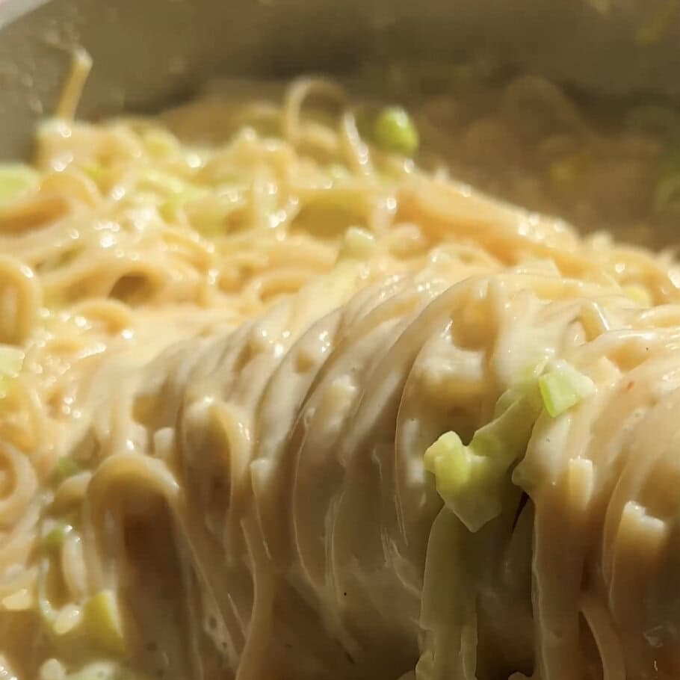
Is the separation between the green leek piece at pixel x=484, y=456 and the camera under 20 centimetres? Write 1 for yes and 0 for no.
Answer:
0
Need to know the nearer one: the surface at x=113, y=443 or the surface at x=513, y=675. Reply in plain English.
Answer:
The surface at x=513, y=675 is closest.
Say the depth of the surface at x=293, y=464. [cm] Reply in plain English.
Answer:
I'd say 38.0 centimetres.
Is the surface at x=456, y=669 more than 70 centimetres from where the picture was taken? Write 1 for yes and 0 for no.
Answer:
0
